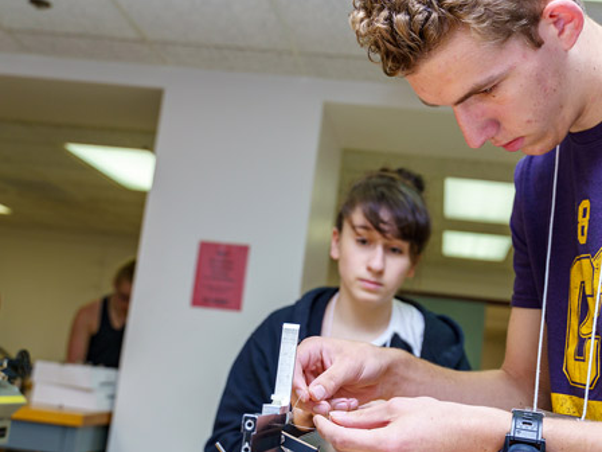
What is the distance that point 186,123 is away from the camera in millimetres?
3887

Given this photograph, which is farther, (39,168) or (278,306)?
(39,168)

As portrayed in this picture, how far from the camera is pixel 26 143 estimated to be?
20.2 ft

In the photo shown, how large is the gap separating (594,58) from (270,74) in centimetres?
299

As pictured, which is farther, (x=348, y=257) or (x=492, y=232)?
(x=492, y=232)

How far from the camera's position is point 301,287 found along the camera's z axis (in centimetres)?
371

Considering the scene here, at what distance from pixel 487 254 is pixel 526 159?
7390 millimetres

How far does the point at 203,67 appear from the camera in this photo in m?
3.89

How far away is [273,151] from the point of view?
3790 mm

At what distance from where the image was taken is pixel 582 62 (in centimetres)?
96

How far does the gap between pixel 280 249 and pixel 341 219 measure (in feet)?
5.35

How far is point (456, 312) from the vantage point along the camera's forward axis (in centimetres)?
963

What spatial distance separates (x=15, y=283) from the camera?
1075 centimetres

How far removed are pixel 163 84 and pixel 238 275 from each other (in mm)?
1094

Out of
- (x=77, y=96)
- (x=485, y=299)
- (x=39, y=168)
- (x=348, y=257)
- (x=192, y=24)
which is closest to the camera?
(x=348, y=257)

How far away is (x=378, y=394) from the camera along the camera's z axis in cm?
125

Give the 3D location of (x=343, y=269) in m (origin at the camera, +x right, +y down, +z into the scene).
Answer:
(0.12, 0.12, 1.98)

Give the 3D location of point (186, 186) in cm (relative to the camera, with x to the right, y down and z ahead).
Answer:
(-58, -20, 382)

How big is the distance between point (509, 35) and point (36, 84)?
3691 mm

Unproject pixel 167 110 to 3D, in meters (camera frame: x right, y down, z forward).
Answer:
(-0.69, -0.60, 3.91)

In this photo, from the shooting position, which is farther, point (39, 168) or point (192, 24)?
point (39, 168)

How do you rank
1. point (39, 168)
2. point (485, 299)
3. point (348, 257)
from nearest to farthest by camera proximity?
point (348, 257) < point (39, 168) < point (485, 299)

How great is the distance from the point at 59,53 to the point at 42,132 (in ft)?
6.43
